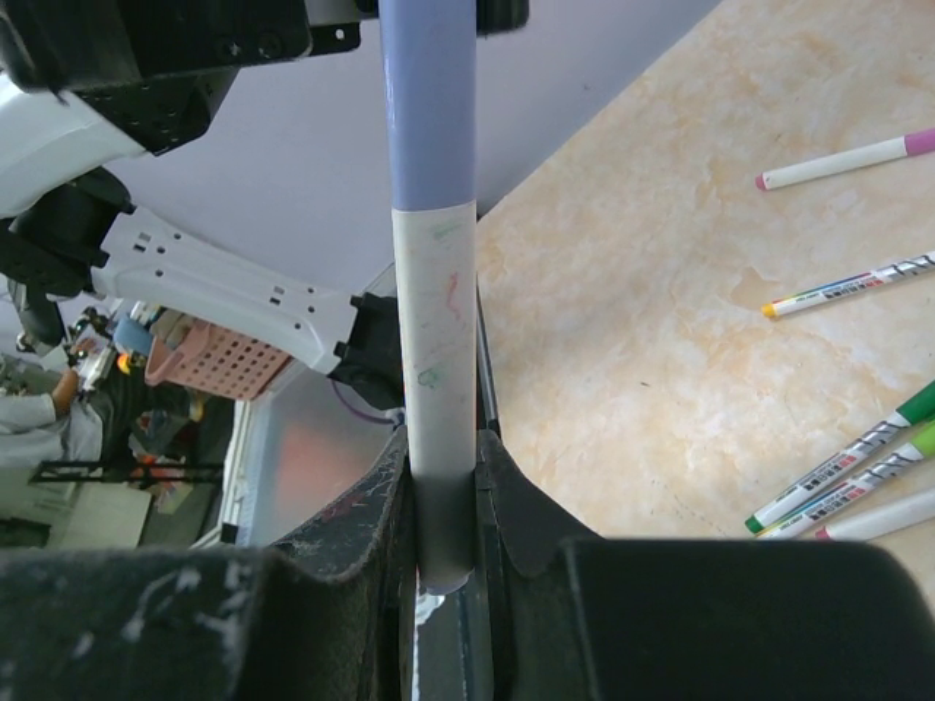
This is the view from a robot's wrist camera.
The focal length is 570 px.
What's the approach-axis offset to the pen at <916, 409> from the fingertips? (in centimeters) 8.4 centimeters
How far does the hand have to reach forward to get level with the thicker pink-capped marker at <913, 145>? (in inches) 9.6 inches
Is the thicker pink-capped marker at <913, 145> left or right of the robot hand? right
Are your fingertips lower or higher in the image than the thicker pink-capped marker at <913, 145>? lower
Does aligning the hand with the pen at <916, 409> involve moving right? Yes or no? yes
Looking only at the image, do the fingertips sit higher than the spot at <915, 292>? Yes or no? no
